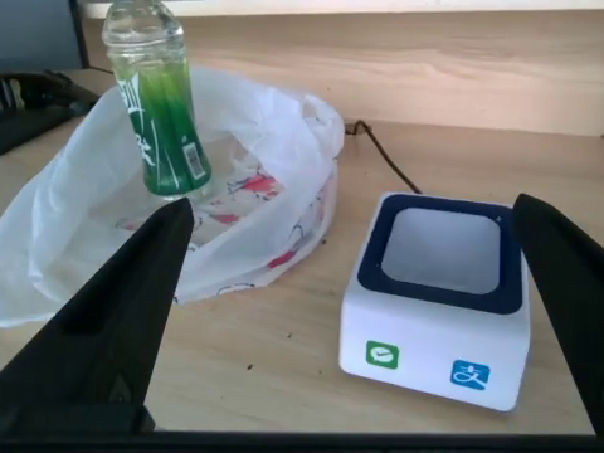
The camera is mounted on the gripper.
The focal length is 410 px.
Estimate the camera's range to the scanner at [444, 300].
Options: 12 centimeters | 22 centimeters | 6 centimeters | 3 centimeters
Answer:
22 centimeters
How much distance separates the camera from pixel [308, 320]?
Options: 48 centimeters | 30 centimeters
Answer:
30 centimeters
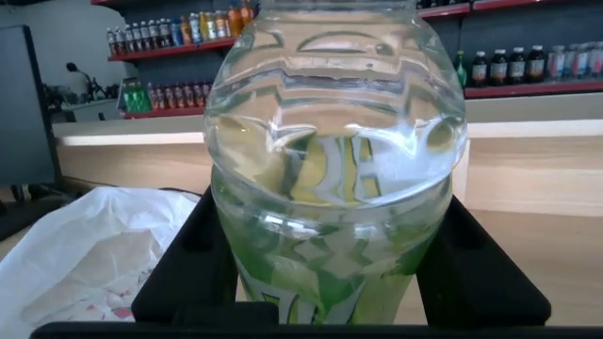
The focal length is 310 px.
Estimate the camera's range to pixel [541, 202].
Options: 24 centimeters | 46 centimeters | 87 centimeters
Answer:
46 centimeters
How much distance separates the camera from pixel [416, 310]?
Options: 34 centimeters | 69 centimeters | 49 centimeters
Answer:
34 centimeters
